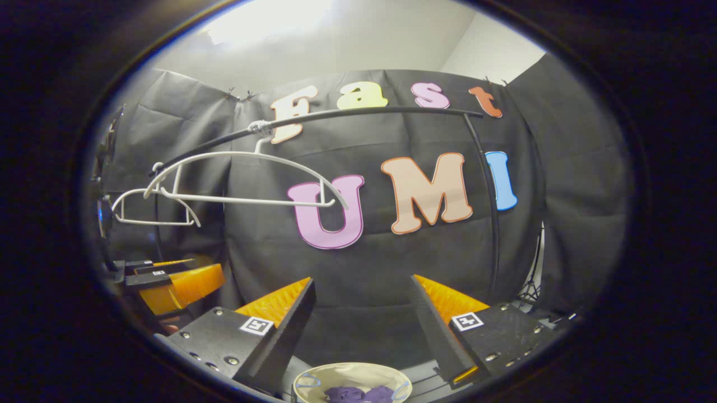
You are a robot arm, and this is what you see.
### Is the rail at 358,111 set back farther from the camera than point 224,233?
No.

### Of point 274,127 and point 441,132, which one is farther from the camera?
Point 441,132.

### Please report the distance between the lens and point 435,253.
About 23 inches.

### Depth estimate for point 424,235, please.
About 24 inches.

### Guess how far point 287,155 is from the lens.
About 27 inches.

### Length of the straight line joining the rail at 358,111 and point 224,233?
About 29 inches.

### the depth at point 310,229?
About 25 inches.

